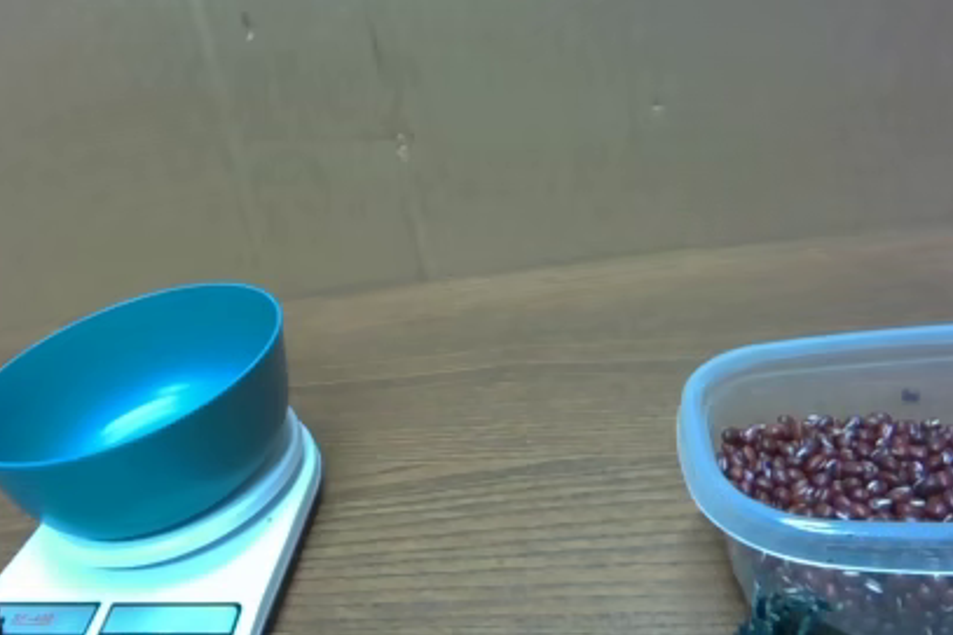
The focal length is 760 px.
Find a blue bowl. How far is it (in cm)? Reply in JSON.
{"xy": [125, 378], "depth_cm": 46.2}
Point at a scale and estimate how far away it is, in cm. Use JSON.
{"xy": [134, 615], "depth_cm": 34.3}
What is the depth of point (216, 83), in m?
0.600
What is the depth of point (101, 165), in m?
0.659
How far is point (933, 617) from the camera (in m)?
0.239
